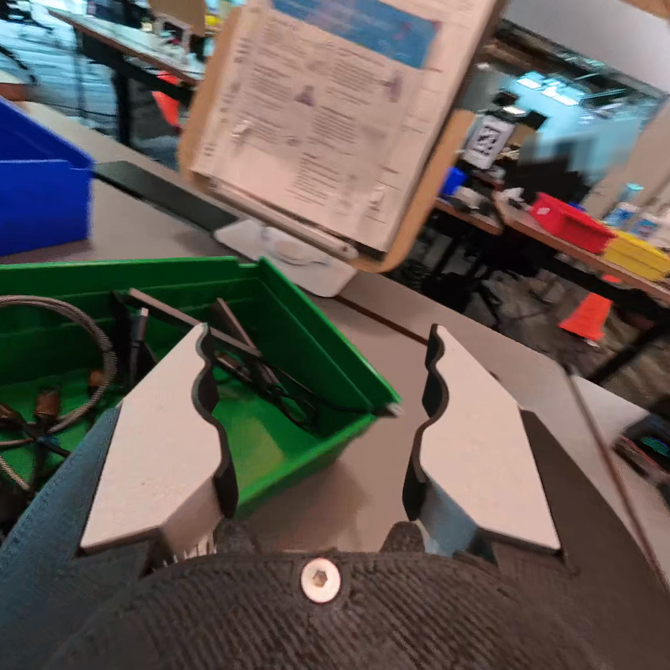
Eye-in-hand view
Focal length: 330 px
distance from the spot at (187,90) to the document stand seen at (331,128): 1745 mm.
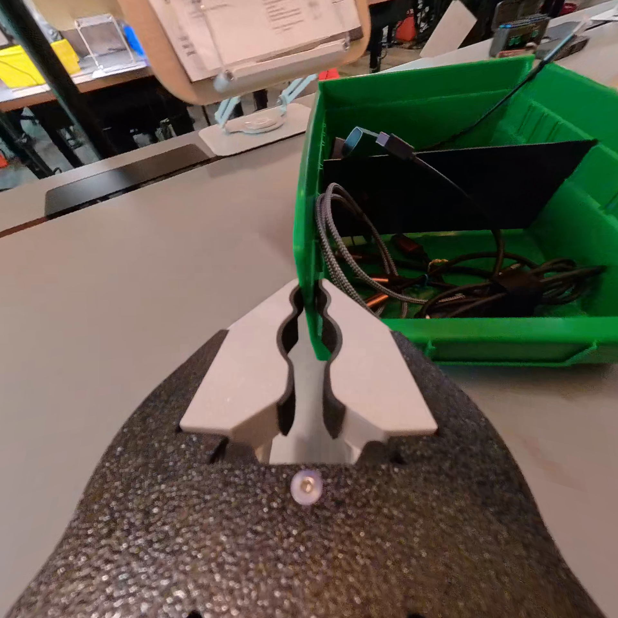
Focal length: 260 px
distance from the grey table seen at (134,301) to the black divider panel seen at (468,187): 312 mm.
